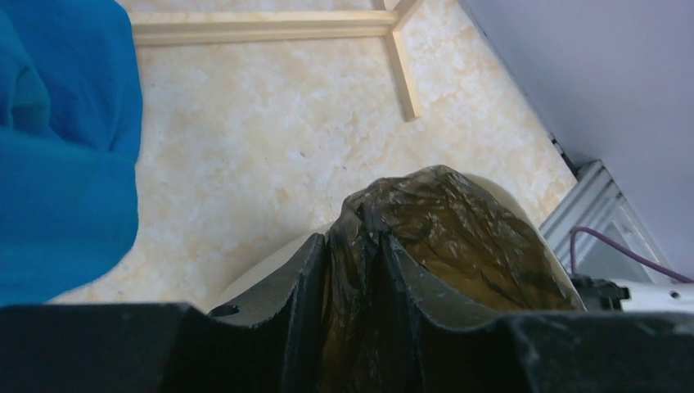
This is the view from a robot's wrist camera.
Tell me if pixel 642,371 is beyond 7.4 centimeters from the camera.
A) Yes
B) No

B)

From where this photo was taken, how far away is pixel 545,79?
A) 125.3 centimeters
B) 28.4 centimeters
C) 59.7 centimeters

C)

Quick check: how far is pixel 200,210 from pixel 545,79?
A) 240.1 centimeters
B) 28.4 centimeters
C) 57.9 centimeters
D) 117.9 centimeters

C)

